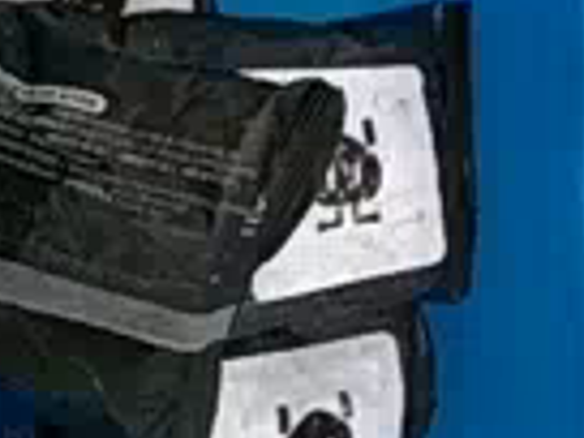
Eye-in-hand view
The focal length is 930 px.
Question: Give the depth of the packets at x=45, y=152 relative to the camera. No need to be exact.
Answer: Somewhere near 0.17m.

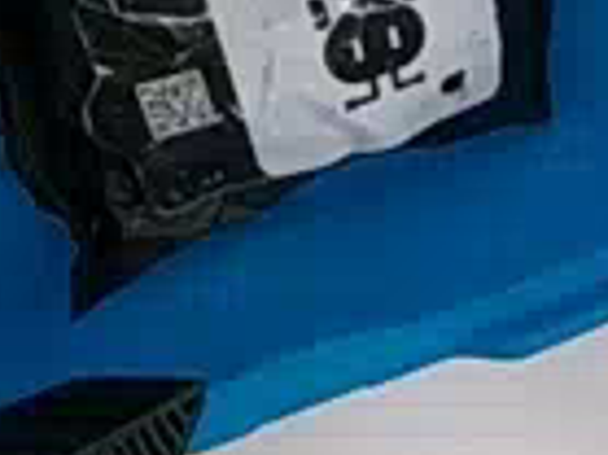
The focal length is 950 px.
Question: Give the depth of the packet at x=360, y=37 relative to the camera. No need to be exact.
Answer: Somewhere near 0.22m.

